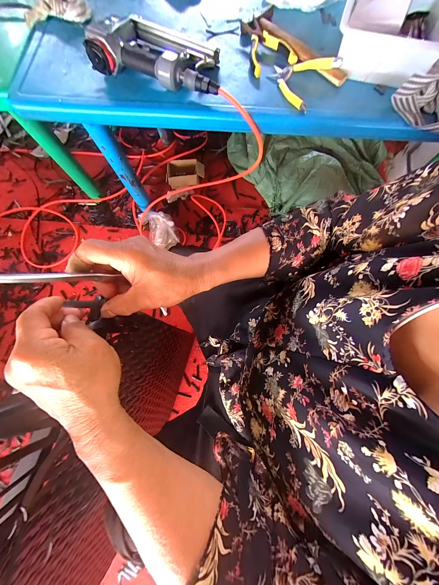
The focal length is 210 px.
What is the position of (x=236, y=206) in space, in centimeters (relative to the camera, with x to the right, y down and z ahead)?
(8.1, -40.7, 99.7)

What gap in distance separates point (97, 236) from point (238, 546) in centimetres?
108.0

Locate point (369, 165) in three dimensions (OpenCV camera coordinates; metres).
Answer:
(0.564, -0.480, 0.797)

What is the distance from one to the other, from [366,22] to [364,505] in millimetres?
818

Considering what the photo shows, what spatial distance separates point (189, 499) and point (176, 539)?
0.073 feet

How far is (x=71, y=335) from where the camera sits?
6.95 inches

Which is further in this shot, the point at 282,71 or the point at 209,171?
the point at 209,171

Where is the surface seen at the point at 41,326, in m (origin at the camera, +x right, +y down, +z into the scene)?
(-0.139, 0.026, 0.164)

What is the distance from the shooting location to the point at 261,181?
94.1 centimetres

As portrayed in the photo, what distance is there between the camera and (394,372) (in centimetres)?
14.4

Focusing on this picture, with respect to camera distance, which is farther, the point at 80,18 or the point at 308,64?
the point at 80,18

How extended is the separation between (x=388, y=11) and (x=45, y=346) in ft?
2.853

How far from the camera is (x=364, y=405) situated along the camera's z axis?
155mm

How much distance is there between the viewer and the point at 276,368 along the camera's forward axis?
0.772ft

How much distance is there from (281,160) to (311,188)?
0.206m

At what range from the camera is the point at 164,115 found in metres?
0.466

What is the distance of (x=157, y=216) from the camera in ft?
2.774

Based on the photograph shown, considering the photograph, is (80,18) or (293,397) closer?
(293,397)

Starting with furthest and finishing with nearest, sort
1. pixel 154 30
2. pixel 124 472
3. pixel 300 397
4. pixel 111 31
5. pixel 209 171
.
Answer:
pixel 209 171, pixel 154 30, pixel 111 31, pixel 300 397, pixel 124 472

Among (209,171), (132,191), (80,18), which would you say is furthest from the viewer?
(209,171)

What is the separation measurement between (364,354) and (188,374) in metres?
0.726

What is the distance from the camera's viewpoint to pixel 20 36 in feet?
1.822

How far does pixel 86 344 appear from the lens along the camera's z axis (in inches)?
6.56
